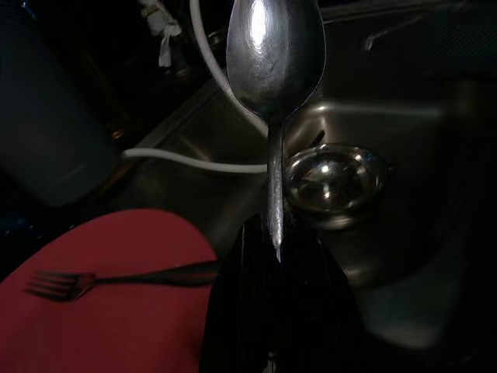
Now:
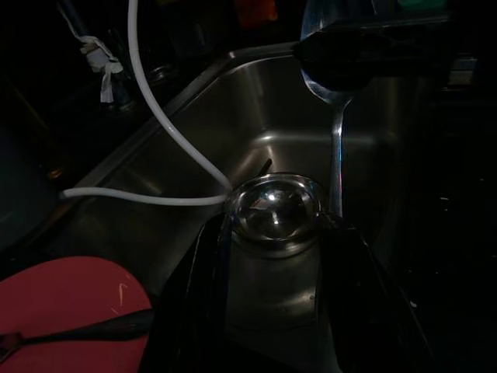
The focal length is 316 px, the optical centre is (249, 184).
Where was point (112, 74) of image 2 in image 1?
[170, 38]
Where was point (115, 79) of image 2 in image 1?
[173, 43]
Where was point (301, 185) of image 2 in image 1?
[357, 157]
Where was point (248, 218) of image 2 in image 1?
[300, 189]
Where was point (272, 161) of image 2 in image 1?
[325, 132]
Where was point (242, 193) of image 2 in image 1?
[294, 163]
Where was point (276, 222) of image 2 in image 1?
[329, 194]
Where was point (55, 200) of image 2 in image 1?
[118, 159]
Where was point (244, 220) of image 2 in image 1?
[295, 190]
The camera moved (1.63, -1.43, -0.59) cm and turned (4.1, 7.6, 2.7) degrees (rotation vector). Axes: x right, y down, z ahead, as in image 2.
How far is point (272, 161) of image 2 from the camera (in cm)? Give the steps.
In image 1: (325, 132)
Lens distortion: small
Without the rotation = (325, 132) rotated by (-4.1, -7.6, -2.7) degrees = (279, 153)
Disparity in y = 153 - 161 = -8 px, too small to triangulate
Depth: about 66.3 cm
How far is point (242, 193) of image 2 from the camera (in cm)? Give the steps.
In image 1: (294, 163)
Lens distortion: small
Without the rotation = (294, 163) rotated by (-4.1, -7.6, -2.7) degrees = (251, 185)
Disparity in x = 251 - 242 = 9 px, too small to triangulate
Depth: about 52.6 cm
